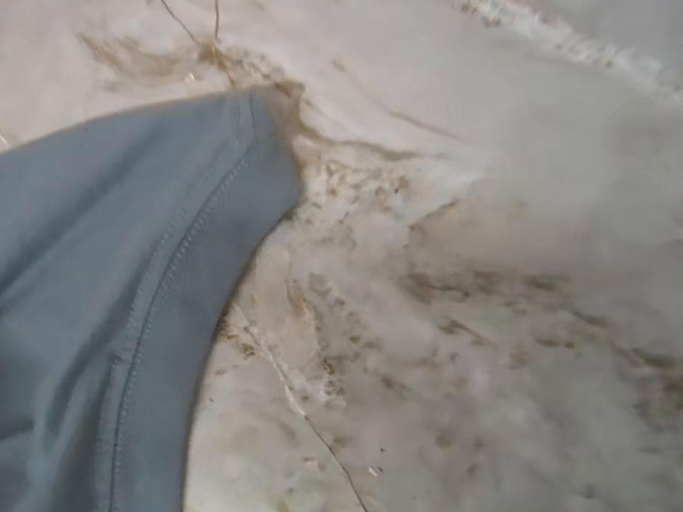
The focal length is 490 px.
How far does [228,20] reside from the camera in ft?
0.734

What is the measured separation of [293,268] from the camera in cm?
18.0

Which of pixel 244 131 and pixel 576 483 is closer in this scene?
pixel 576 483

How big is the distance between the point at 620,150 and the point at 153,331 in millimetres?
158

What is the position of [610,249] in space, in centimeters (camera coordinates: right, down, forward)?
(7.4, -0.1, 16.8)

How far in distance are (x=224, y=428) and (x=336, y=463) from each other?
39mm

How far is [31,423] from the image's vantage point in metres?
0.158

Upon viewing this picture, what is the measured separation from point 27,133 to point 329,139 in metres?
0.158

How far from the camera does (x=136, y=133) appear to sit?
0.186 m

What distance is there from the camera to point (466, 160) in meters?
0.184

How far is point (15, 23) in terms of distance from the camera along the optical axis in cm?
25.4

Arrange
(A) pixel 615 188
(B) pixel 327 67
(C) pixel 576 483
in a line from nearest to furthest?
(C) pixel 576 483
(A) pixel 615 188
(B) pixel 327 67

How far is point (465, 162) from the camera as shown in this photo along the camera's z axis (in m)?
0.184

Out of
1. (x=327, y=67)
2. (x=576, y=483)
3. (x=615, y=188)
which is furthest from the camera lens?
(x=327, y=67)

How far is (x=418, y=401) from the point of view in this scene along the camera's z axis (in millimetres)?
160

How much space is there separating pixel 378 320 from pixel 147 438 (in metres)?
0.089

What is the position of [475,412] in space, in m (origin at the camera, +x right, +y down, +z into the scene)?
(0.037, 0.043, 0.158)

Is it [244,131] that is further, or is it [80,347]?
[244,131]

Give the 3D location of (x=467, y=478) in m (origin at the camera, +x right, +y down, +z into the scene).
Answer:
(0.034, 0.060, 0.152)

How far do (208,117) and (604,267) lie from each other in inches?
5.41

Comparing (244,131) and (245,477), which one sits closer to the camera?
(245,477)

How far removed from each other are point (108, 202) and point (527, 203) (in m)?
0.150

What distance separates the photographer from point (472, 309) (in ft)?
0.550
